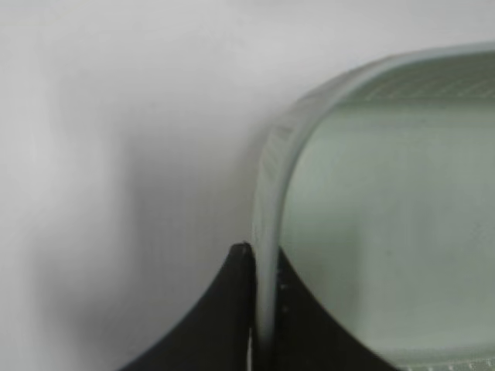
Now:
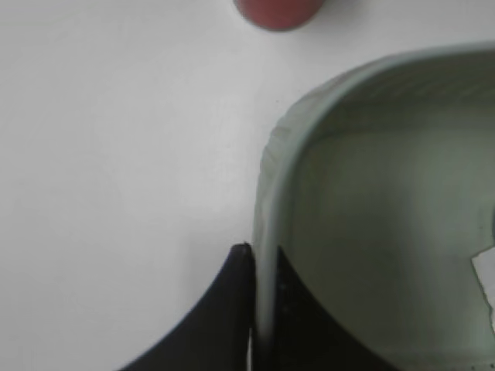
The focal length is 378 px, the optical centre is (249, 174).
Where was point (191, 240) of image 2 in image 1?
[125, 227]
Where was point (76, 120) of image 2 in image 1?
out of view
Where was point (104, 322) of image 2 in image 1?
[9, 336]
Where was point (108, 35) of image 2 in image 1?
out of view
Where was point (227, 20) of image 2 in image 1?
out of view
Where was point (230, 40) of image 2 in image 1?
out of view
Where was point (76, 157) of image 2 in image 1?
out of view
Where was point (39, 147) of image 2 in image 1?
out of view
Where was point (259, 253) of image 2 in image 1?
on the gripper
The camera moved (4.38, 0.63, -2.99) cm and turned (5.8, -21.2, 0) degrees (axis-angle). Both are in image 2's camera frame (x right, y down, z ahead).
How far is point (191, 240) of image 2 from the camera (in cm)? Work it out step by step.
In image 1: (125, 227)
Lens distortion: small
With the camera's turn undone = (125, 227) rotated by (-5.8, 21.2, 0) degrees = (268, 264)
Disparity in x = 268 − 191 = 77 px
Pixels from centre = 268 − 249 = 19 px
Depth = (focal length × move right − pixels from centre × move ahead) / disparity = (378 × 4.38 − 19 × (-2.99)) / 77 = (1655.64 − (-56.81)) / 77 = 1712.45 / 77 = 22.2 cm
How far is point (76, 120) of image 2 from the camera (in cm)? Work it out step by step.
In image 1: out of view, so can't triangulate
Estimated depth ≈ 22.5 cm
